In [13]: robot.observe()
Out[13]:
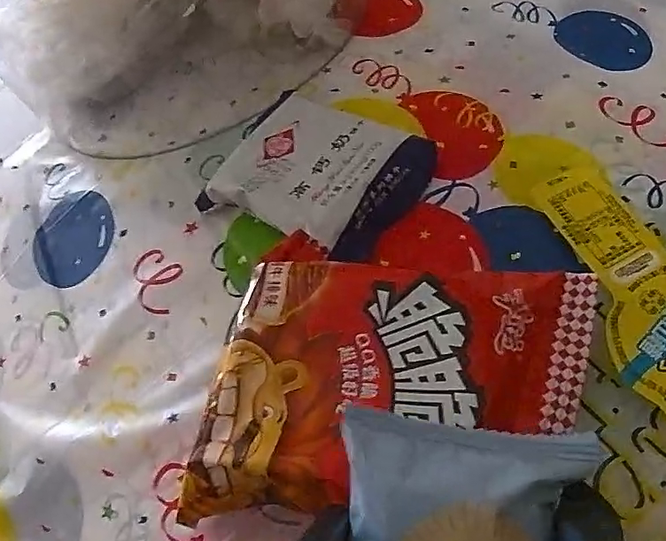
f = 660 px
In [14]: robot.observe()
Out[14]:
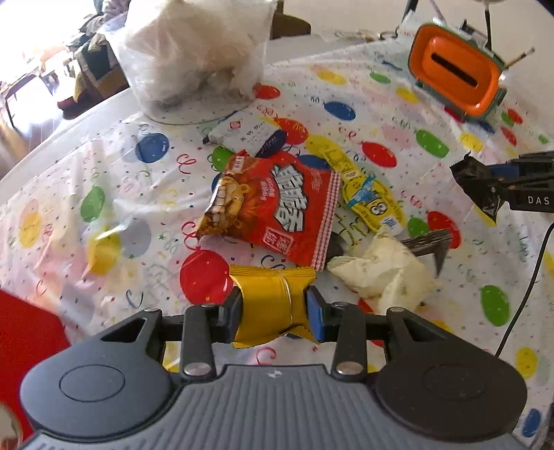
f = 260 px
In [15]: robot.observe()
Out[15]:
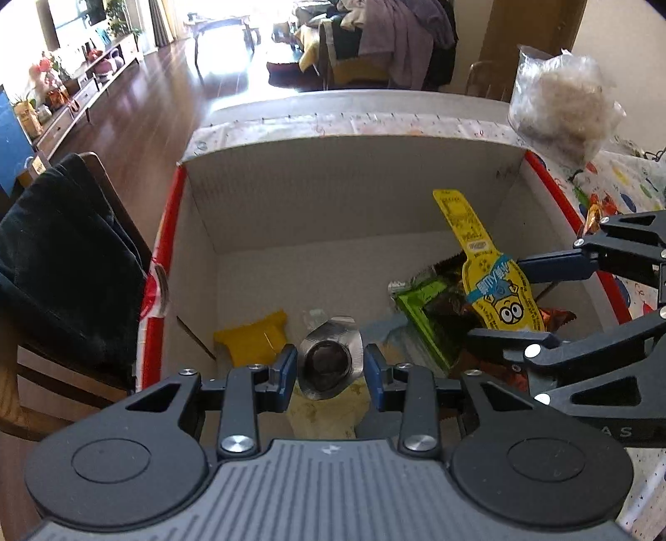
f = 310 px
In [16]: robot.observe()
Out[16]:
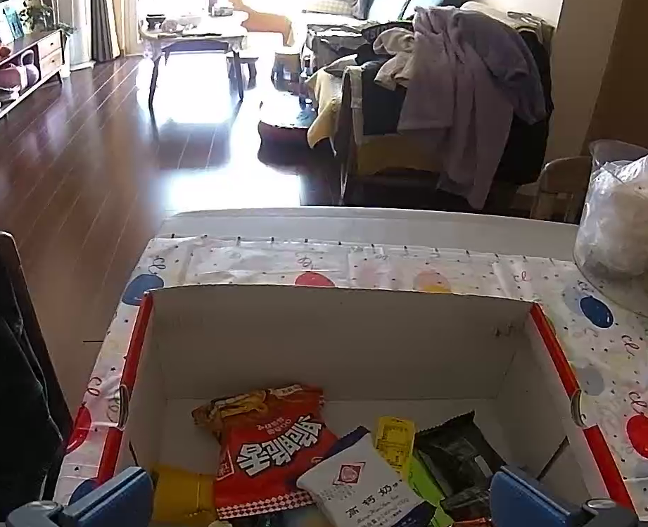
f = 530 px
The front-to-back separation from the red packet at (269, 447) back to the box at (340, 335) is 4.9 centimetres.
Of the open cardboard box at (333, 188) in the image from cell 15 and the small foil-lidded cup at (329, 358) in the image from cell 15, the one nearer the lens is the small foil-lidded cup.
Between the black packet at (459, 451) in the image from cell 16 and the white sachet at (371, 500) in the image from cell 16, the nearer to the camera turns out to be the white sachet.
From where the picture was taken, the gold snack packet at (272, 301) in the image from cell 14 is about 13.7 centimetres away.
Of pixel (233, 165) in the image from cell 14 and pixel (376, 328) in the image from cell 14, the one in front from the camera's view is pixel (376, 328) in the image from cell 14.
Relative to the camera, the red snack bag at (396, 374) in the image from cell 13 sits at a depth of 17.4 centimetres.
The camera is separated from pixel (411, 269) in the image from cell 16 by 57.9 centimetres.
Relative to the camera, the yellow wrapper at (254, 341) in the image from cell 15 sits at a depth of 21.1 centimetres.
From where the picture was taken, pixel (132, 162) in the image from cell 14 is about 26.4 centimetres away.
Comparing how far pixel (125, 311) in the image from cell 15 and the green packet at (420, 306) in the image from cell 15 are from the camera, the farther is pixel (125, 311) in the image from cell 15.
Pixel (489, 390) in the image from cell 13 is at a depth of 16.8 centimetres.
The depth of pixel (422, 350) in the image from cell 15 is 22.4 centimetres.
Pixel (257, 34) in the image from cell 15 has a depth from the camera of 272.1 centimetres.
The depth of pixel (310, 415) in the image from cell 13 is 17.3 centimetres.
